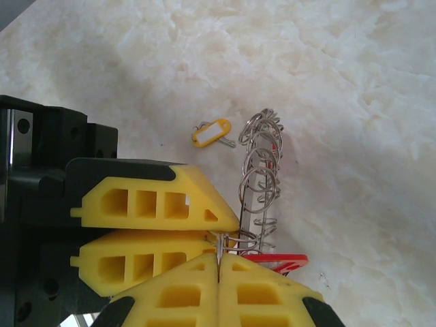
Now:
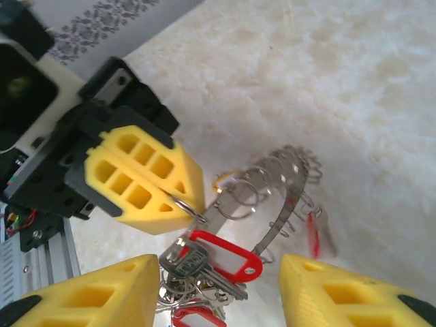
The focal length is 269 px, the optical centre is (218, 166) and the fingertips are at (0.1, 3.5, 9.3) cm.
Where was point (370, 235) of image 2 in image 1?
[359, 183]
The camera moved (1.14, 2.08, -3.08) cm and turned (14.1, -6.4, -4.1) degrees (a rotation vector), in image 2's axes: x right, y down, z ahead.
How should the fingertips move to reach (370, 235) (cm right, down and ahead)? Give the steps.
Same point in image 1: (359, 183)
Lens distortion: small
Without the rotation = (359, 183) rotated by (-14.1, 6.4, 4.1) degrees = (405, 269)
Disparity in x = 405 - 370 = 35 px
Pixels from centre = 405 - 218 = 187 px
Depth = (focal length · move right - pixels from centre · move ahead) / disparity = (269 · 1.14 - 187 · (-3.08)) / 35 = (306.66 - (-575.96)) / 35 = 882.62 / 35 = 25.2 cm
Right of the camera ≈ 14.5 cm
Down from the camera ≈ 6.5 cm
From the fingertips = (right, down, depth) - fingertips = (14.5, 6.5, 25.2) - (0.1, 3.5, 9.3) = (14.4, 3.0, 15.9) cm
Is that point where the fingertips would close? no
